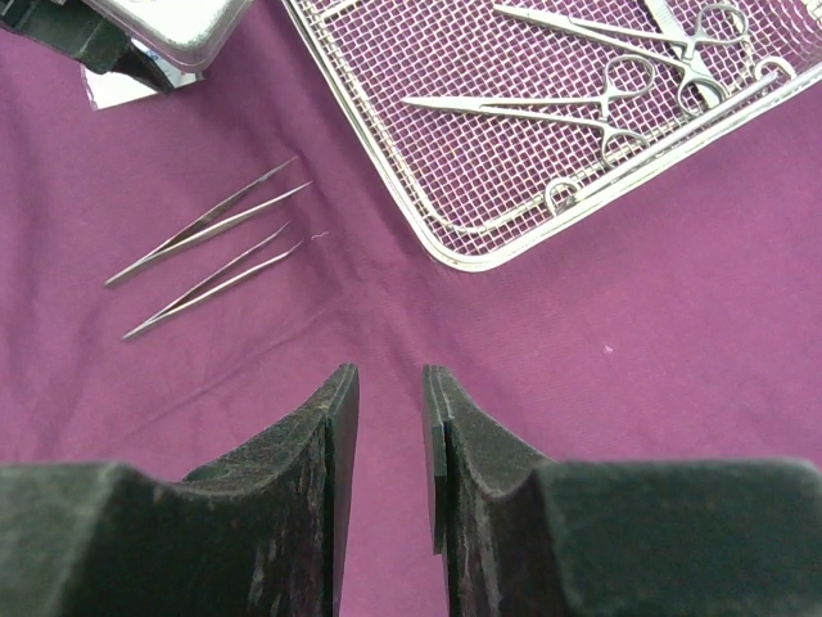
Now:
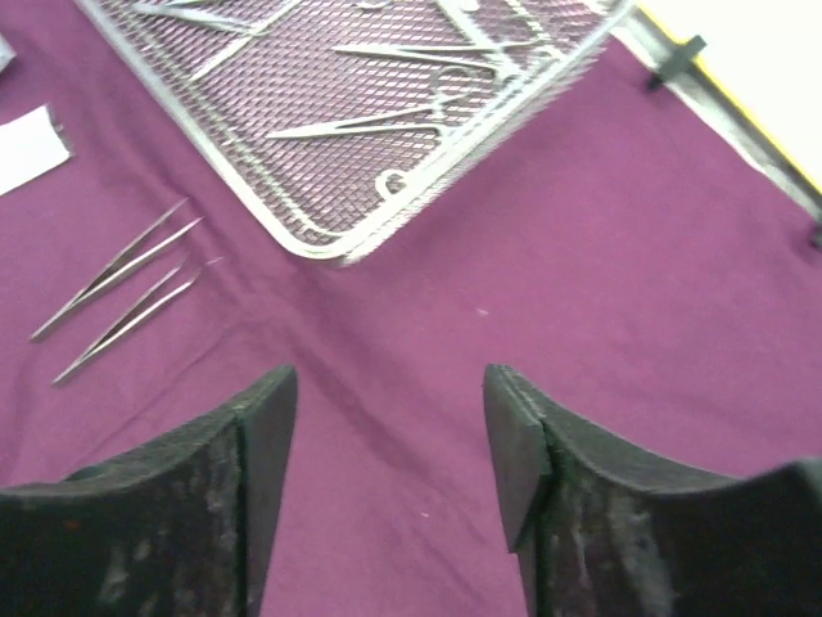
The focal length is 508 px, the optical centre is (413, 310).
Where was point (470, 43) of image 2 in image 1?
[656, 29]
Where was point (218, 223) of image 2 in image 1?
[328, 190]
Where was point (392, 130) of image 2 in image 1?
[545, 119]
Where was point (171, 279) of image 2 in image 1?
[266, 245]
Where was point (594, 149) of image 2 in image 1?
[772, 184]
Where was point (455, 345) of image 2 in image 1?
[570, 379]
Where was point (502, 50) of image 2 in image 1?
[694, 46]
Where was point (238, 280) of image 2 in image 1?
[341, 261]
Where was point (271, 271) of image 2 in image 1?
[380, 258]
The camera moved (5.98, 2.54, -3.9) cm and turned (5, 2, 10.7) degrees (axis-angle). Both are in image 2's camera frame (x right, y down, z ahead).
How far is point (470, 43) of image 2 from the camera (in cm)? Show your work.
Match in image 1: (656, 29)
Lens distortion: small
With the camera's turn undone = (656, 29) rotated by (-5, -2, -10.7) degrees = (576, 52)
Parallax in x = 576 - 470 = 106 px
Pixels from centre = 576 - 413 = 163 px
Depth = (focal length * move right - pixels from centre * move ahead) / parallax = (508 * 5.98 - 163 * (-3.9)) / 106 = (3037.84 - (-635.7)) / 106 = 3673.54 / 106 = 34.7 cm
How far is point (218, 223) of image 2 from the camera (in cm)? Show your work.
Match in image 1: (328, 190)
Lens distortion: small
With the camera's turn undone = (328, 190) rotated by (-5, -2, -10.7) degrees = (295, 254)
Parallax in x = 295 - 218 = 77 px
Pixels from centre = 295 - 413 = -118 px
Depth = (focal length * move right - pixels from centre * move ahead) / parallax = (508 * 5.98 - (-118) * (-3.9)) / 77 = (3037.84 - 460.2) / 77 = 2577.64 / 77 = 33.5 cm
